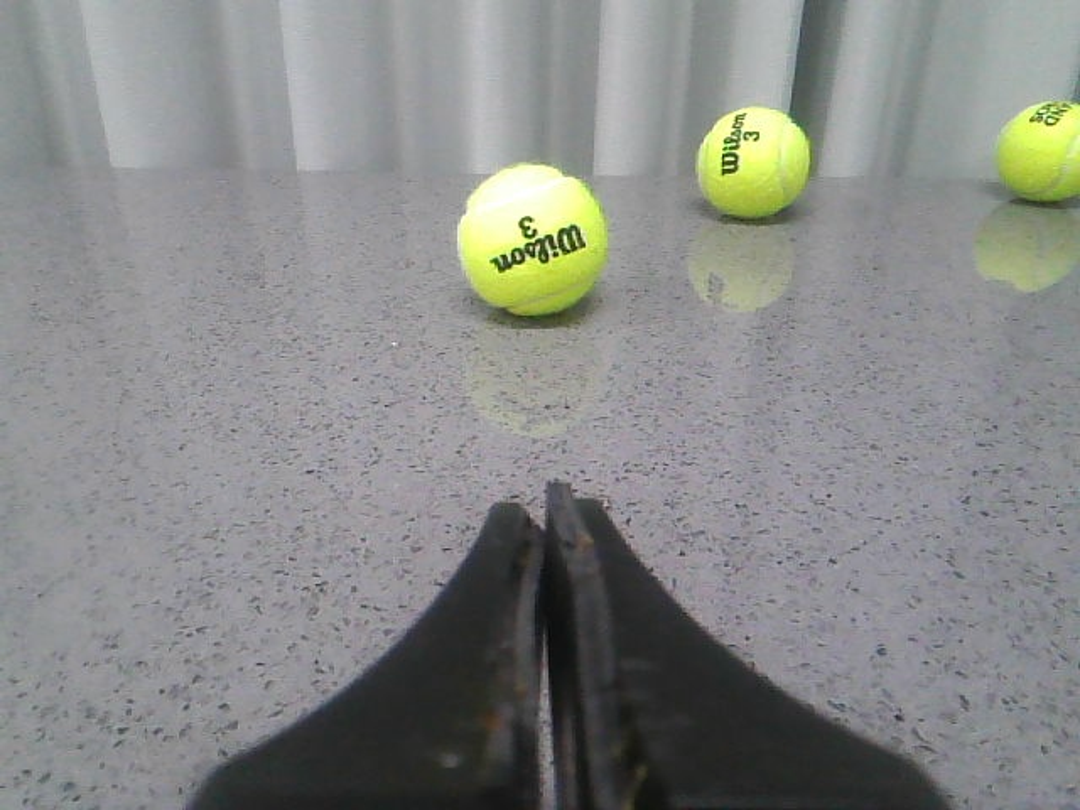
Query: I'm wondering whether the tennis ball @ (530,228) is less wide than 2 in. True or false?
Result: False.
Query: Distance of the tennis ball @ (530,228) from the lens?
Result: 35.1 cm.
